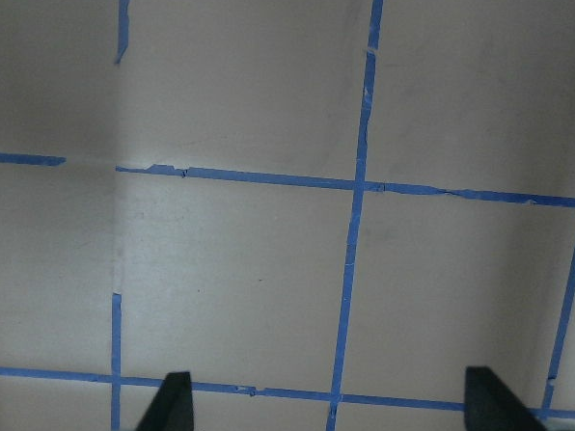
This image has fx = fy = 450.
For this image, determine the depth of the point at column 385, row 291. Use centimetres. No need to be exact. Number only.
48
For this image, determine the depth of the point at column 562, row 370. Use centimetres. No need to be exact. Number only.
49
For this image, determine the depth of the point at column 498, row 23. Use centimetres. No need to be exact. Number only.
43
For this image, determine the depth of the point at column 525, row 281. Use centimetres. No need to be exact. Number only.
47
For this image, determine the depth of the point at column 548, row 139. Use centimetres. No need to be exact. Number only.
45
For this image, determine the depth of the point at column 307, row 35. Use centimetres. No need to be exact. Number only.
43
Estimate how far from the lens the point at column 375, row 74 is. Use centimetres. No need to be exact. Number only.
44
